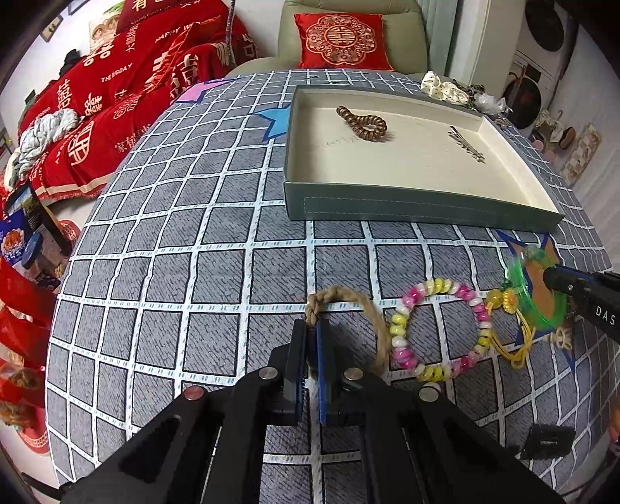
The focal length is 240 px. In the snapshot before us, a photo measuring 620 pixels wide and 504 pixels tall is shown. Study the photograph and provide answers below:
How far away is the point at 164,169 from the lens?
209mm

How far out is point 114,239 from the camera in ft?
0.529

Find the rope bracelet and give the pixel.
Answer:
(371,313)

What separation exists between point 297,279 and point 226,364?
65 mm

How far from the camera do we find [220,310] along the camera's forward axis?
0.134m

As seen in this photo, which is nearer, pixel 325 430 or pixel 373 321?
pixel 325 430

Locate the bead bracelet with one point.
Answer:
(442, 329)

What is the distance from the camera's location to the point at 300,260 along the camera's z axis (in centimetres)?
15.0

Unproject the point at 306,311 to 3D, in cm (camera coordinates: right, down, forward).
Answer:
(-0.4, 2.6, 13.1)

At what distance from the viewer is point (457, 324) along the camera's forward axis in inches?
5.03

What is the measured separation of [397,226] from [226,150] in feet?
0.607

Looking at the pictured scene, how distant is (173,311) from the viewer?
5.21 inches

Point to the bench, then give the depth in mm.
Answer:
[162, 240], 159 mm

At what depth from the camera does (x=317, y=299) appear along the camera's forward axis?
13.5 centimetres

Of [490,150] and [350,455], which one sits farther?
[490,150]

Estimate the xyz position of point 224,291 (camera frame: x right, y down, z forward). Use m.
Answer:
(-0.054, 0.016, 0.139)

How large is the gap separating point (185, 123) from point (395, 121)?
29.3 cm

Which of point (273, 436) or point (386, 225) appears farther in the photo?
point (386, 225)

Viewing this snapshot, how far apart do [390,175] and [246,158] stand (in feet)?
0.441

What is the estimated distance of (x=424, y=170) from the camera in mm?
198
